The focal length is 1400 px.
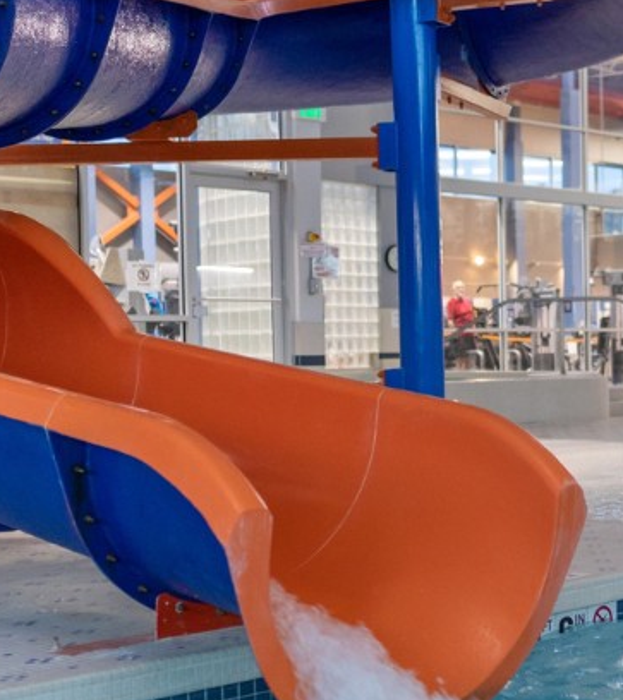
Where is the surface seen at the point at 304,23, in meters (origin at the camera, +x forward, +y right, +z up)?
(5.12, -0.02, 1.17)

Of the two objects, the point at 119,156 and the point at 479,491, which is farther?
the point at 119,156

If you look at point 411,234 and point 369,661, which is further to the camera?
point 411,234

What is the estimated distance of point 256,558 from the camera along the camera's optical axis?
2.73m

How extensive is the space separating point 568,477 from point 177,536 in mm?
881

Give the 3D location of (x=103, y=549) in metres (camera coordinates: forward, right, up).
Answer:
(3.34, -0.48, -0.47)

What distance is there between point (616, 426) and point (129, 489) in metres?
7.85

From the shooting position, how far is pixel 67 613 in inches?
153

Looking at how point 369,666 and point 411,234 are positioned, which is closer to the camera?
point 369,666

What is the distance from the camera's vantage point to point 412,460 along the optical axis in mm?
3473

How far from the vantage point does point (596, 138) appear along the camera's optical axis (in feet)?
51.2

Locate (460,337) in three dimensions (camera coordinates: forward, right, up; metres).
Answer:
(14.35, 1.54, 0.13)

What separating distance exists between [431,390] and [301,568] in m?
0.89

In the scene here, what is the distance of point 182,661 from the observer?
3.27m

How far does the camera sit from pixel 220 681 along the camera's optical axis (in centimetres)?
332

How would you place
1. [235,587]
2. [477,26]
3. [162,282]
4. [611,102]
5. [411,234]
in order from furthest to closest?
[611,102] → [162,282] → [477,26] → [411,234] → [235,587]

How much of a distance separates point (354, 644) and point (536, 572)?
45 cm

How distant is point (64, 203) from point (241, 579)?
860cm

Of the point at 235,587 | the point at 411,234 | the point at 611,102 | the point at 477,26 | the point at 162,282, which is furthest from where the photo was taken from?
the point at 611,102

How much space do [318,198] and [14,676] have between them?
382 inches

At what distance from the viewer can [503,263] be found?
1506cm

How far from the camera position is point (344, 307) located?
44.5 ft

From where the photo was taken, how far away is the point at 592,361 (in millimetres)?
15596
